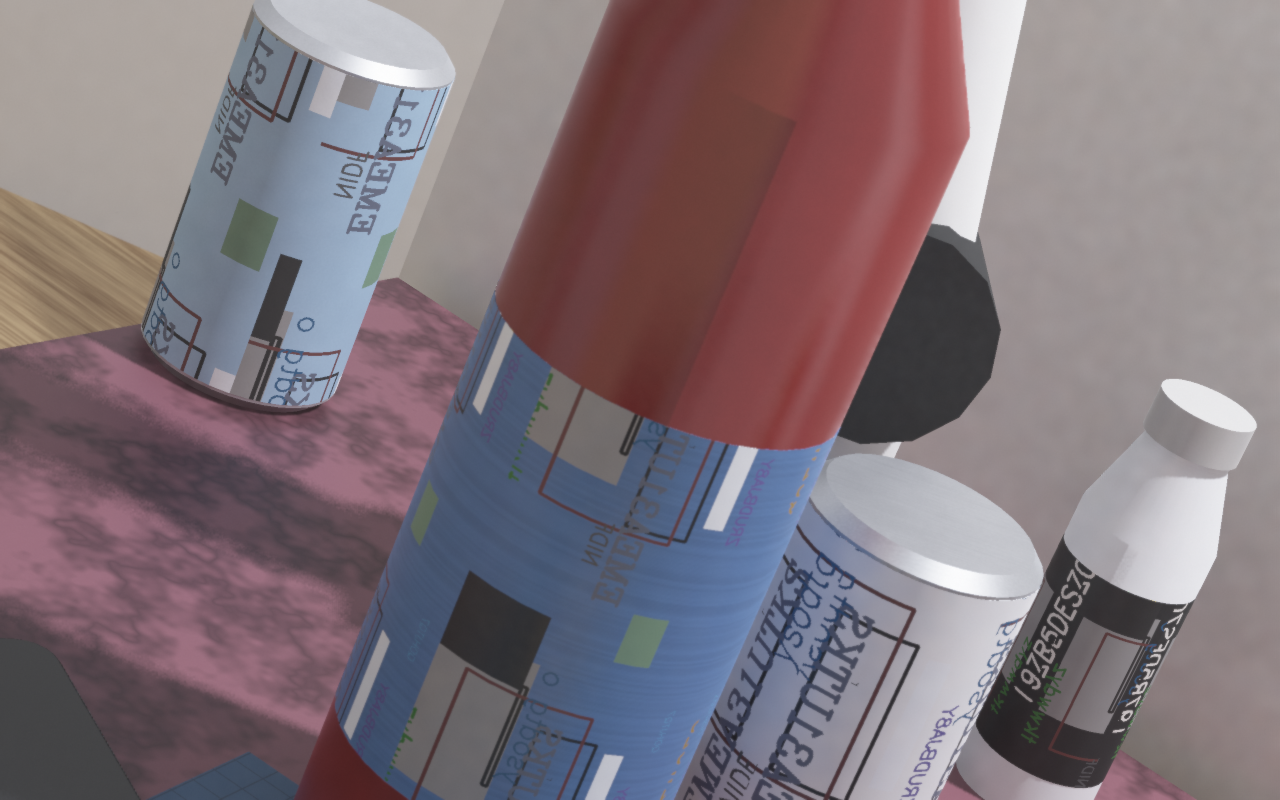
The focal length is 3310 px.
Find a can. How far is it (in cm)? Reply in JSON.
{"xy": [296, 200], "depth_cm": 101.2}
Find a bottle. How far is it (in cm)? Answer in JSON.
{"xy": [1109, 604], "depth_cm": 96.3}
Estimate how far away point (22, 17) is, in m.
3.394
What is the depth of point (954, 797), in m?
0.987
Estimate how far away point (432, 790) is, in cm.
78.5
